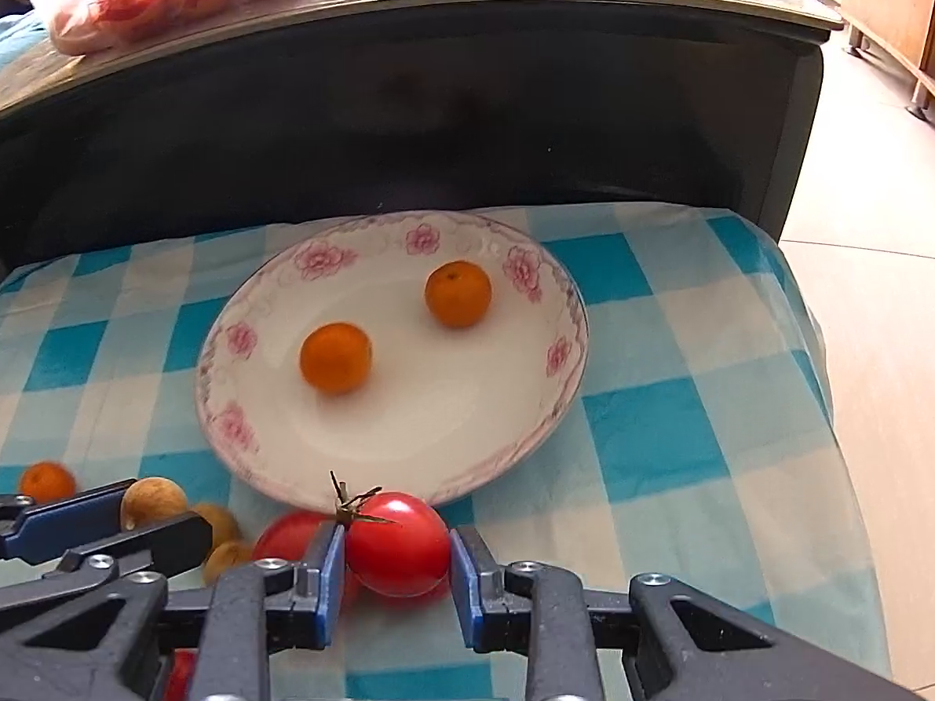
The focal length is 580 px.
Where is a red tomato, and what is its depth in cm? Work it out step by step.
Pixel: (399, 556)
Endpoints: (398, 492), (398, 596)
Size in the image = 596 - 492 = 104 px
Physical size ≈ 2.5 cm
Depth = focal length × physical size / size in the image = 580 × 2.5 / 104 = 13.9 cm
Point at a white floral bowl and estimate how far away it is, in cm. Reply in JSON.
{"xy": [447, 410], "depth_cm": 26.2}
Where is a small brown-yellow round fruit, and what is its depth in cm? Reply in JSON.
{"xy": [155, 499], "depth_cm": 17.9}
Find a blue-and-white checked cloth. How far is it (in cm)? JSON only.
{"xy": [695, 460], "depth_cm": 22.7}
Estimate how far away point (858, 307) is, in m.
0.571
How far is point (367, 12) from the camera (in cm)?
24.1
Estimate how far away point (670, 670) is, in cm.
6.3
